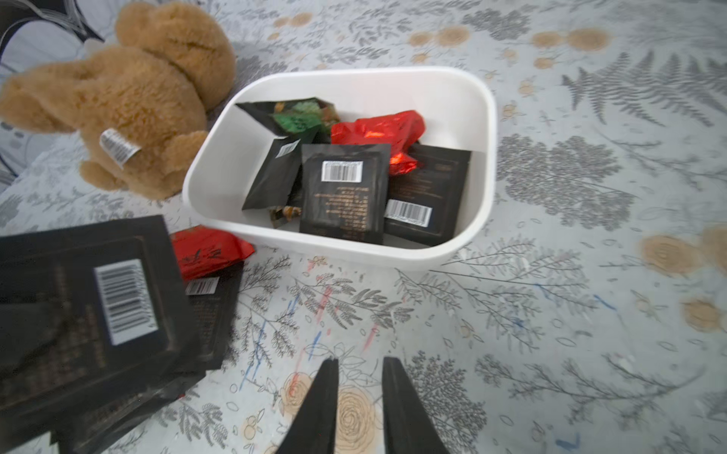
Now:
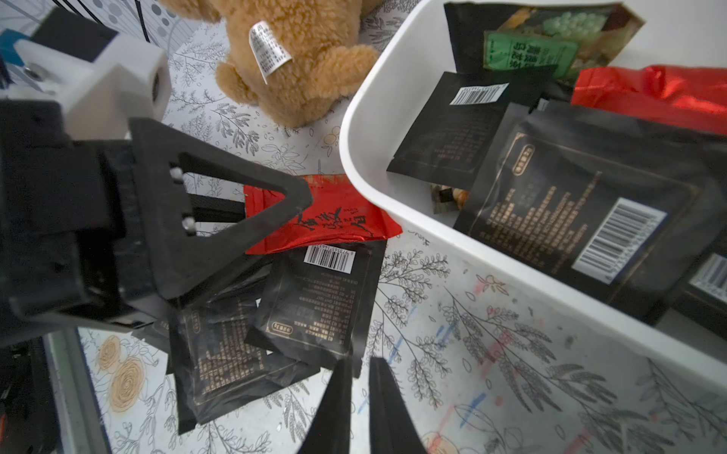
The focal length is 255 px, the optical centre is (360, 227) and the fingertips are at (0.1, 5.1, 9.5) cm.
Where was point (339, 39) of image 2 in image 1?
[179, 130]
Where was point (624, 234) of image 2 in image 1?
[362, 203]
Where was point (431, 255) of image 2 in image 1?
[279, 257]
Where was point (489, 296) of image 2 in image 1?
[316, 269]
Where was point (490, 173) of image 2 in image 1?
[306, 190]
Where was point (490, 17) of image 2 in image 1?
[265, 108]
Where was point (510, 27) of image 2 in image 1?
[279, 111]
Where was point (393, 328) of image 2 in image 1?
[258, 317]
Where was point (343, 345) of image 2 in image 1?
[208, 348]
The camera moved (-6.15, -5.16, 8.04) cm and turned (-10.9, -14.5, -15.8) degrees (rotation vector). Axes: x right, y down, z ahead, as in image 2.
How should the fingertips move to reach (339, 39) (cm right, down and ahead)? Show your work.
Match in image 1: (179, 130)
Lens distortion: small
With the camera's turn undone = (179, 130) rotated by (10.9, 14.5, 15.8) degrees = (286, 48)
Shift in x = 286 - 339 = -53 px
Pixels from centre = 286 - 360 = -74 px
Depth = (focal length * move right - pixels from centre * move ahead) / shift = (255 * (-6.15) - (-74) * 8.04) / (-53) = (-1568.25 - (-594.96)) / (-53) = -973.29 / (-53) = 18.4 cm
Right of the camera: about -1.5 cm
Down from the camera: about -12.7 cm
Offset = (right, down, depth) - fingertips = (-1.5, -12.7, 18.4) - (0.1, 5.1, 9.5) = (-1.6, -17.8, 8.9) cm
Between the fingers? no
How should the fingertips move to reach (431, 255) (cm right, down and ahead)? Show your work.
Match in image 1: (279, 257)
Lens distortion: small
With the camera's turn undone = (279, 257) rotated by (10.9, 14.5, 15.8) degrees = (347, 195)
Shift in x = 347 - 431 = -84 px
Pixels from centre = 347 - 360 = -13 px
Depth = (focal length * move right - pixels from centre * move ahead) / shift = (255 * (-6.15) - (-13) * 8.04) / (-84) = (-1568.25 - (-104.52)) / (-84) = -1463.73 / (-84) = 17.4 cm
Right of the camera = (x - centre x) * depth / focal length = (431 - 360) * 17.4 / 255 = 4.8 cm
Down from the camera = (y - centre y) * depth / focal length = (255 - 227) * 17.4 / 255 = 1.9 cm
Offset = (right, down, depth) - fingertips = (4.8, 1.9, 17.4) - (0.1, 5.1, 9.5) = (4.7, -3.2, 7.9) cm
Between the fingers? no
